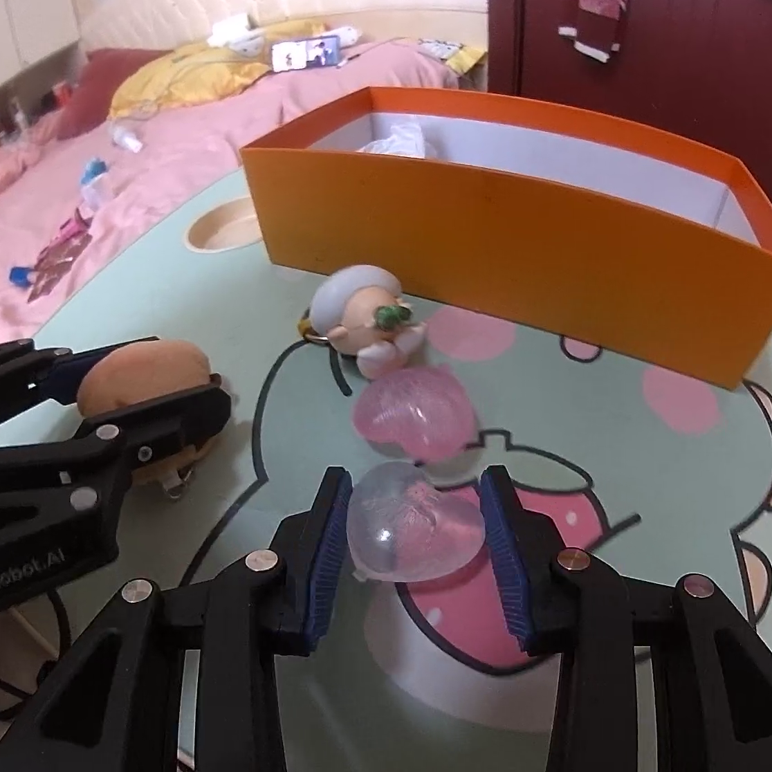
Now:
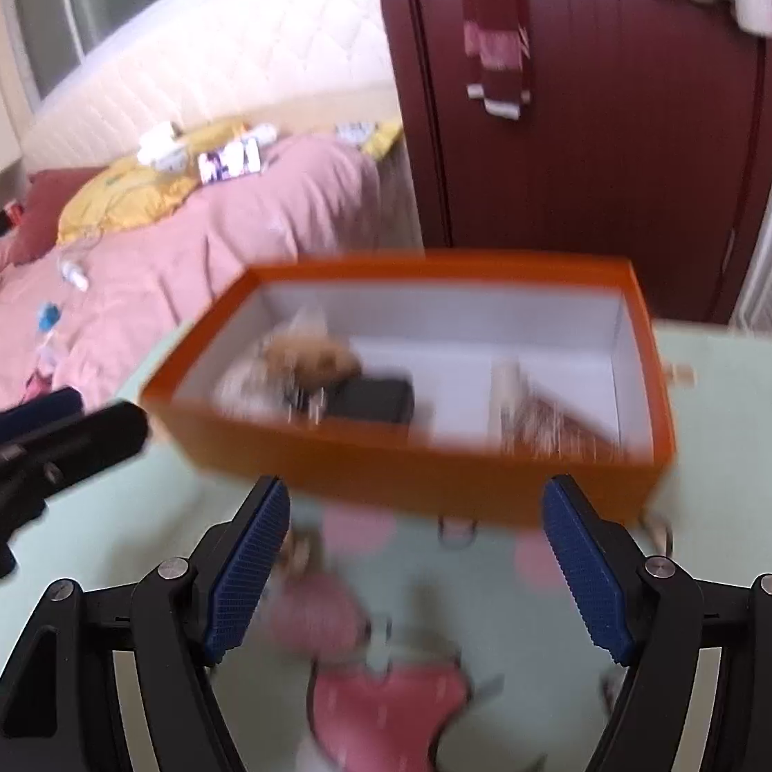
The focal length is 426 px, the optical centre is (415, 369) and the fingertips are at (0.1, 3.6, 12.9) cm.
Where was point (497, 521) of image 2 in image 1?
[622, 352]
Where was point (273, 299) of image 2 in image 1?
[376, 119]
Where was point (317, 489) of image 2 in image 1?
[424, 292]
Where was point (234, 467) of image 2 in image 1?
[323, 267]
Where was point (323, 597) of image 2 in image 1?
[430, 392]
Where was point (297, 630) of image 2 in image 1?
[396, 423]
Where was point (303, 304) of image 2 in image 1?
[401, 129]
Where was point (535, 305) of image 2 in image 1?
[646, 173]
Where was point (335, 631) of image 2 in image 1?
[442, 432]
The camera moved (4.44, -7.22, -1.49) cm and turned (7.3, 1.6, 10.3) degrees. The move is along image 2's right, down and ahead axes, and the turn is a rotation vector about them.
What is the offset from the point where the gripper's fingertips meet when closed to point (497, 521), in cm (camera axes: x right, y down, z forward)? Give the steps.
Match in image 1: (622, 352)
Lens distortion: too large to triangulate
Estimated depth ≈ 17.7 cm
Right of the camera ≈ 3.6 cm
Down from the camera ≈ 6.7 cm
Offset = (right, down, depth) - fingertips = (3.6, 6.7, 17.7) - (0.1, 3.6, 12.9) = (3.5, 3.1, 4.8) cm
Between the fingers? no
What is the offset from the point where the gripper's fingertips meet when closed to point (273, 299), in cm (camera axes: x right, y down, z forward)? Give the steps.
Match in image 1: (376, 119)
Lens distortion: too large to triangulate
Estimated depth ≈ 28.8 cm
Right of the camera ≈ -10.0 cm
Down from the camera ≈ -5.0 cm
Offset = (right, down, depth) - fingertips = (-10.0, -5.0, 28.8) - (0.1, 3.6, 12.9) = (-10.1, -8.6, 15.9) cm
Between the fingers? no
